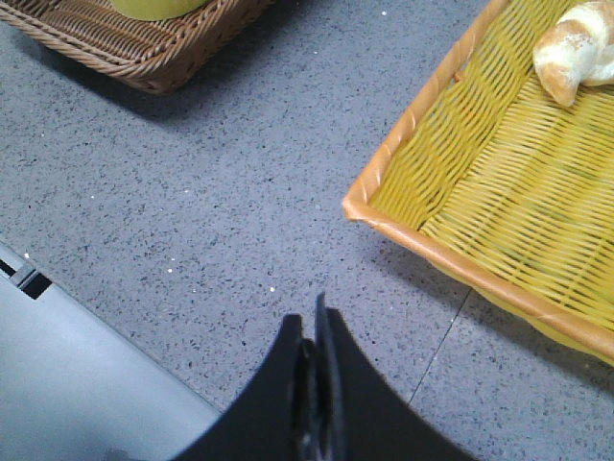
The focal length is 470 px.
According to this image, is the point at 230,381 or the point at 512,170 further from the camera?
the point at 512,170

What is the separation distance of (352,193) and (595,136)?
22.1 centimetres

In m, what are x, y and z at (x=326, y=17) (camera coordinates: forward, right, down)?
(0.464, 0.022, -0.196)

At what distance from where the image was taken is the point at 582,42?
0.348 m

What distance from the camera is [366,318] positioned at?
0.988 ft

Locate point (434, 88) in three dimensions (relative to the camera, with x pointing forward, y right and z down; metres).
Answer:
(0.312, 0.086, -0.086)

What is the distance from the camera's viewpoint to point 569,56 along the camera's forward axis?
35.0cm

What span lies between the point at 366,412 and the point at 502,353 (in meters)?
0.244

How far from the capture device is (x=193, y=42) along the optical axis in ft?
1.175

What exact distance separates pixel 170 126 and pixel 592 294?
0.332 metres

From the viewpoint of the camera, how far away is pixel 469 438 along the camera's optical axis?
26.2 cm

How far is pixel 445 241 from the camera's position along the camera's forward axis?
0.310 meters

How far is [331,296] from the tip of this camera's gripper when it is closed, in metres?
0.195

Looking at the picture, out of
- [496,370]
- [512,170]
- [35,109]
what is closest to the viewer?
[496,370]

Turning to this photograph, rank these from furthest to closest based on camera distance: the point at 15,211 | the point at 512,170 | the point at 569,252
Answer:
the point at 15,211 > the point at 512,170 > the point at 569,252

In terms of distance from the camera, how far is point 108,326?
1.018 ft

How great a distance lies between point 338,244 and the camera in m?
0.331

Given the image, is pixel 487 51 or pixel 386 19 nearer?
pixel 487 51

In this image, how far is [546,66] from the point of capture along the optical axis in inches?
14.07

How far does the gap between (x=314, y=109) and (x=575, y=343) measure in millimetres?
258

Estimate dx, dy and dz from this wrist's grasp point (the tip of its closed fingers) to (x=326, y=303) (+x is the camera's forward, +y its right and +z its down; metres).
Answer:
(0.191, 0.012, 0.023)

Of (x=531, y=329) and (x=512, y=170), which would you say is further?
(x=512, y=170)

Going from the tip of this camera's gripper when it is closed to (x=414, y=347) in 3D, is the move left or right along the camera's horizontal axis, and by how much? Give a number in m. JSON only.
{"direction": "right", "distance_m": 0.065}

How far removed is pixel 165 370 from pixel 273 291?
0.082 m

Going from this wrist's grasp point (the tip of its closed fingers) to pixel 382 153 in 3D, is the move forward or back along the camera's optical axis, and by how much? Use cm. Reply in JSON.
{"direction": "forward", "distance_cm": 15.9}

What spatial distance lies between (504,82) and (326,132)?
141 mm

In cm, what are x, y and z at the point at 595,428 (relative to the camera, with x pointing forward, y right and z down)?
(26.0, 16.0, 11.4)
